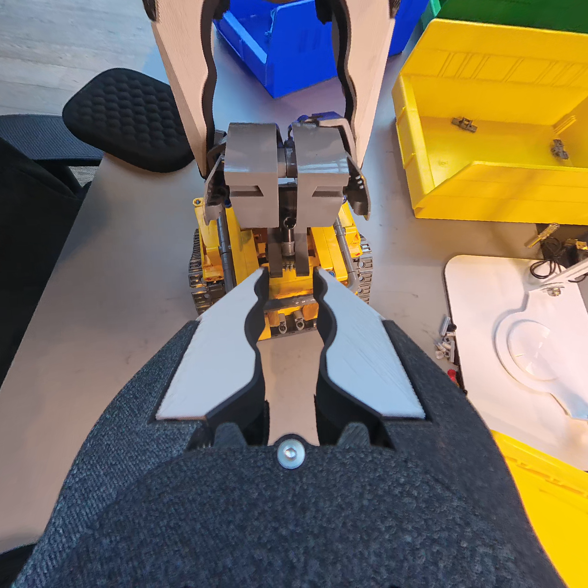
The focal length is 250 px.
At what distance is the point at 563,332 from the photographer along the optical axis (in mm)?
282

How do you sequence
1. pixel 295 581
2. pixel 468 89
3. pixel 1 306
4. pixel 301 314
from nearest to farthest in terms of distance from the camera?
pixel 295 581 < pixel 301 314 < pixel 1 306 < pixel 468 89

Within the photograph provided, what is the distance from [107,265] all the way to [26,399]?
5.59 inches

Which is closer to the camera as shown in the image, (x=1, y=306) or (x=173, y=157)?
(x=1, y=306)

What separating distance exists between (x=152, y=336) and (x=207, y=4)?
24.8cm

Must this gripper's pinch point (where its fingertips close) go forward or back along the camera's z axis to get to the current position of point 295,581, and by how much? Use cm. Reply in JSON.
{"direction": "back", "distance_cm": 11.6}

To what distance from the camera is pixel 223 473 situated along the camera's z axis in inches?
1.91

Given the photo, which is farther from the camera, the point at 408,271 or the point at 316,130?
the point at 408,271

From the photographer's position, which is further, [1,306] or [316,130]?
[1,306]

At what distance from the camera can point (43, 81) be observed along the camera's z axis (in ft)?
4.11

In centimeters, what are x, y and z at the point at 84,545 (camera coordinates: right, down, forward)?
(-3.4, 4.1, 4.0)

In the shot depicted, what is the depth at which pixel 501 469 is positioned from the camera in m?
0.05

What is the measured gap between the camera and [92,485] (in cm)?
5.0

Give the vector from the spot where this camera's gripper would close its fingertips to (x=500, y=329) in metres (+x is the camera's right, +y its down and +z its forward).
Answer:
(0.230, 0.054, 0.123)

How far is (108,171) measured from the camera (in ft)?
1.02

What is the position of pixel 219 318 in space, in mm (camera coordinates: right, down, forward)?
(-29, 10, 95)

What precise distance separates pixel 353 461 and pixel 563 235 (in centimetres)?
46.5

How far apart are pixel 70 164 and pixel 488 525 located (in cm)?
58.9

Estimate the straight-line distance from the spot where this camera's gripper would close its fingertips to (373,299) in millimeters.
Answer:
161

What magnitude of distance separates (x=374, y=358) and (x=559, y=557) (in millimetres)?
327

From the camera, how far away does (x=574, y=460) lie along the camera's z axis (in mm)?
242

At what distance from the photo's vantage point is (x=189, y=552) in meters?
0.04

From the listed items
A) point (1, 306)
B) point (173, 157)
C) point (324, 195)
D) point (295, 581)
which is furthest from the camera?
point (173, 157)

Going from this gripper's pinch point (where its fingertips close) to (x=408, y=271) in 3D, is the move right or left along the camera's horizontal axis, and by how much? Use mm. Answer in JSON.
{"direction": "right", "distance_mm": 139}

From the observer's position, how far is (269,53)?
11.96 inches

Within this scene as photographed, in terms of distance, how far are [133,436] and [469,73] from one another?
50.7 cm

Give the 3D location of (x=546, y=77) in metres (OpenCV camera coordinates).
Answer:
(0.344, -0.295, 0.336)
